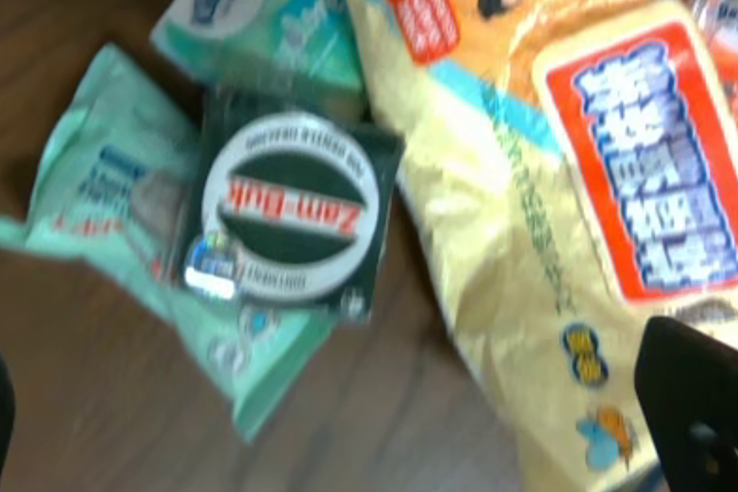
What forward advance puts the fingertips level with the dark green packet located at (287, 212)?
Approximately 92 mm.
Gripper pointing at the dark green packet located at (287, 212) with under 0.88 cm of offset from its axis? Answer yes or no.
No.
